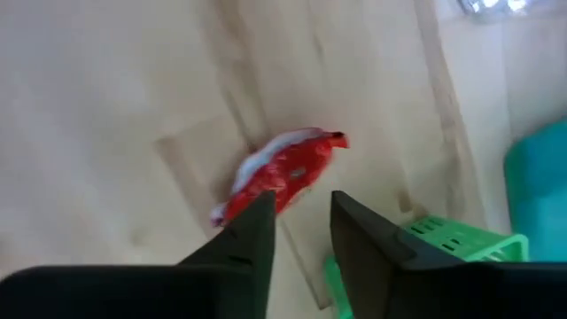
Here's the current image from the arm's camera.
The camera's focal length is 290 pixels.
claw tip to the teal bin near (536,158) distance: 18.0 centimetres.
